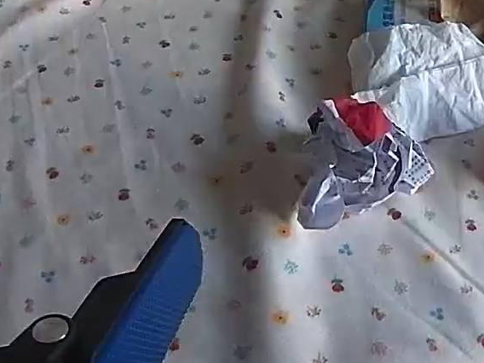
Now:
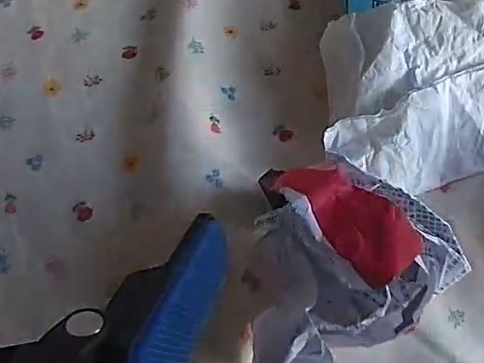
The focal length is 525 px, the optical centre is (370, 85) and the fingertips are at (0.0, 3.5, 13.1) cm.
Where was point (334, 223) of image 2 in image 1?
[346, 113]
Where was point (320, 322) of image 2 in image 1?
[338, 176]
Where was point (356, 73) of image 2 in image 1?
[368, 67]
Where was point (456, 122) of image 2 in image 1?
[433, 99]
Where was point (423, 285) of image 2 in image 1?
[397, 160]
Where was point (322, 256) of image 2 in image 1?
[340, 132]
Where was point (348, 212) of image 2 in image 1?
[353, 108]
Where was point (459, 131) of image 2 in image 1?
[435, 105]
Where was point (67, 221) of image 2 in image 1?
[188, 144]
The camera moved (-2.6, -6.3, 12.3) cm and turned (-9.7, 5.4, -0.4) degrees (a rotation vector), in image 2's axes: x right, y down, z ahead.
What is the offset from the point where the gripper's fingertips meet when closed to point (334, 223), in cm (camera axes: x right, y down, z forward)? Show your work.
In image 1: (346, 113)
Lens distortion: small
With the camera's turn undone = (346, 113) rotated by (9.7, -5.4, 0.4) degrees = (296, 23)
Disparity in y = 23 - 223 = -200 px
Pixels from centre = 23 - 85 = -62 px
Depth = (focal length × move down - pixels from centre × move ahead) / disparity = (525 × (-6.3) - (-62) × 12.3) / (-200) = (-3307.5 - (-762.6)) / (-200) = -2544.9 / (-200) = 12.7 cm
Right of the camera = (x - centre x) × depth / focal length = (334 - 370) × 12.7 / 525 = -0.9 cm
Down from the camera = (y - centre y) × depth / focal length = (223 - 85) × 12.7 / 525 = 3.3 cm
Offset = (right, down, depth) - fingertips = (-0.9, 3.3, 12.7) - (0.0, 3.5, 13.1) = (-0.9, -0.2, -0.4) cm
Between the fingers? yes
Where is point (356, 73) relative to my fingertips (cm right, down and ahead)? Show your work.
In image 1: (368, 67)
Lens distortion: small
With the camera's turn undone = (368, 67) rotated by (9.7, -5.4, 0.4) degrees = (318, -24)
Disparity in y = -24 - 73 = -97 px
Pixels from centre = -24 - 85 = -109 px
Depth = (focal length × move down - pixels from centre × move ahead) / disparity = (525 × (-6.3) - (-109) × 12.3) / (-97) = (-3307.5 - (-1340.7)) / (-97) = -1966.8 / (-97) = 20.3 cm
Right of the camera = (x - centre x) × depth / focal length = (356 - 370) × 20.3 / 525 = -0.5 cm
Down from the camera = (y - centre y) × depth / focal length = (73 - 85) × 20.3 / 525 = -0.5 cm
Offset = (right, down, depth) - fingertips = (-0.5, -0.5, 20.3) - (0.0, 3.5, 13.1) = (-0.5, -4.0, 7.2) cm
Between the fingers? no
